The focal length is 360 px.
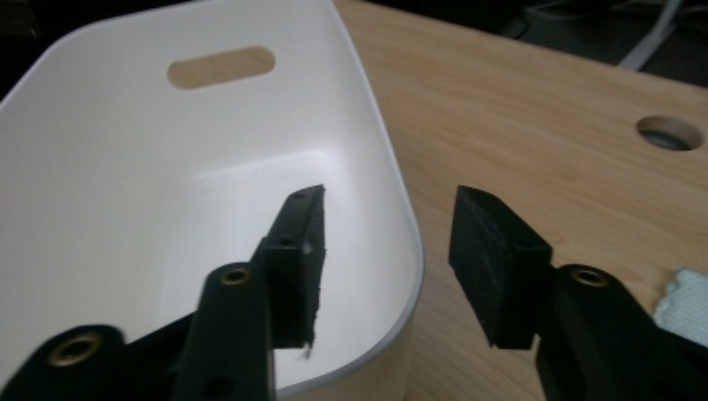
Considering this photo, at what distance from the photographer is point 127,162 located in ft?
0.881

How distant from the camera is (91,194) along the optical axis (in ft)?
0.781

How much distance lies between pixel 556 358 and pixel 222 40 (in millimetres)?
278

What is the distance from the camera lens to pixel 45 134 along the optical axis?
21.6cm

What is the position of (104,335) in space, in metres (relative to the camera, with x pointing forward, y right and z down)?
(0.055, -0.038, 0.021)

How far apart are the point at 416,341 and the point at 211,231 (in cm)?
17.0

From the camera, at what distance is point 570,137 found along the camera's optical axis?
0.332 metres

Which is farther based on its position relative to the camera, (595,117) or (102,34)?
(595,117)

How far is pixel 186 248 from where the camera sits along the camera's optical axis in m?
0.271

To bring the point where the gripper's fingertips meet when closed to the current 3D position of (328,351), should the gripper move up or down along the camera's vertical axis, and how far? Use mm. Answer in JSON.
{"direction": "down", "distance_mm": 87}

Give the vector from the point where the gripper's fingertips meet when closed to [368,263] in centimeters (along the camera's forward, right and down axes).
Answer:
(13.6, 0.1, 3.7)

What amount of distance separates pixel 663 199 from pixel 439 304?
19.8 centimetres

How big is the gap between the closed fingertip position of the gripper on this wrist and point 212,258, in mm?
191

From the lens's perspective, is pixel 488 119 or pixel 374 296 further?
pixel 488 119

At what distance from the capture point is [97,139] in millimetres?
248

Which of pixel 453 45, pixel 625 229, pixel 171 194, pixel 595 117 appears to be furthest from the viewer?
pixel 453 45

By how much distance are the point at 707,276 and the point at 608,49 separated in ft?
5.351

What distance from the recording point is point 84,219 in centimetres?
23.0

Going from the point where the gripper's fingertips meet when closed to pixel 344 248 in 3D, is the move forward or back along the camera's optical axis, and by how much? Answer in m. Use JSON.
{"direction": "forward", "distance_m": 0.149}

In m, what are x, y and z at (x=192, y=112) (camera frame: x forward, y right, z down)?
(0.289, -0.128, -0.070)

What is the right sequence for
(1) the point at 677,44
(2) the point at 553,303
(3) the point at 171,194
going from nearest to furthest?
(2) the point at 553,303
(3) the point at 171,194
(1) the point at 677,44

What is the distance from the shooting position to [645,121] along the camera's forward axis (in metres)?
0.339

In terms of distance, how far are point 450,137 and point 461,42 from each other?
0.189m

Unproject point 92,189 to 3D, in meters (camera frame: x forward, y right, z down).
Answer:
(0.240, -0.174, -0.007)

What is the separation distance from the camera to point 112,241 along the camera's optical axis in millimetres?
244

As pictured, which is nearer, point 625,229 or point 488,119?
point 625,229

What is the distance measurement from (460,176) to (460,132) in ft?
0.191
